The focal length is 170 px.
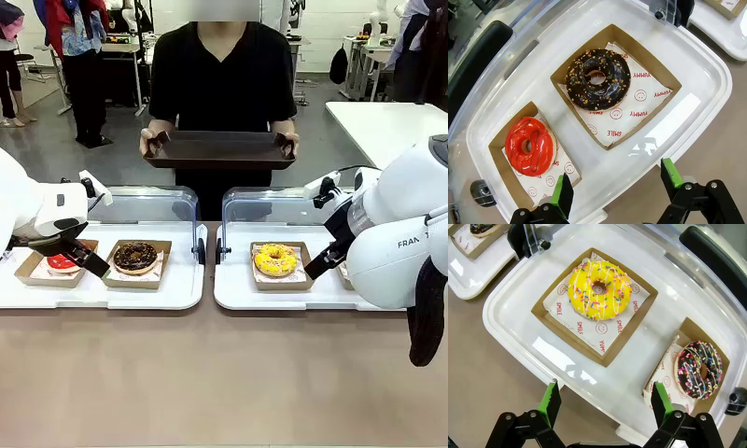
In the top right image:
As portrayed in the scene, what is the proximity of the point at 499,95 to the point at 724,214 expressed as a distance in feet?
1.20

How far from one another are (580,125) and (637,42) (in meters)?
0.15

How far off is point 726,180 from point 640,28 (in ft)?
0.92

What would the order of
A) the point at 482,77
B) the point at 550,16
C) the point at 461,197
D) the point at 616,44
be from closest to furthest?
the point at 482,77 → the point at 616,44 → the point at 550,16 → the point at 461,197

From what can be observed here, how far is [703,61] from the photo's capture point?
0.21 meters

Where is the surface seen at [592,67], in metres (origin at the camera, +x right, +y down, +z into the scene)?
(-0.006, -0.064, 0.229)

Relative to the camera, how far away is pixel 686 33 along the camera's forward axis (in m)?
0.21

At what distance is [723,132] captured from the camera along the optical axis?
208 mm

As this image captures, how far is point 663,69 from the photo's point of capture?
214 mm

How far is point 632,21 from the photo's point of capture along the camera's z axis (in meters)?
0.24

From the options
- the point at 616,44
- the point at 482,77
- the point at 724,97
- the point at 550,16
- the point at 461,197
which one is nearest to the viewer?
the point at 482,77

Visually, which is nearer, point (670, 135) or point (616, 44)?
point (670, 135)

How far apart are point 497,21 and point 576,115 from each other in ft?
0.56

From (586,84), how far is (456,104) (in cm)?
16.4

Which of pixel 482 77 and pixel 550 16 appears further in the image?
pixel 550 16

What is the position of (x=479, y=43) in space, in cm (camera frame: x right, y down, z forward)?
(-5.9, -3.6, 6.6)

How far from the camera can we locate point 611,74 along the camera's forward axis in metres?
0.22

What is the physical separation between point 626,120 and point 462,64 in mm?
204

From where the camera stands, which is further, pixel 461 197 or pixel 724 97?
pixel 461 197

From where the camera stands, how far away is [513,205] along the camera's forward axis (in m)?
0.26

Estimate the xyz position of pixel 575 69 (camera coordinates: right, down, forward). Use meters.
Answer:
(-0.030, -0.062, 0.226)

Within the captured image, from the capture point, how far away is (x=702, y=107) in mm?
210

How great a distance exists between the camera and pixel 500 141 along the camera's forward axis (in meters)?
0.27
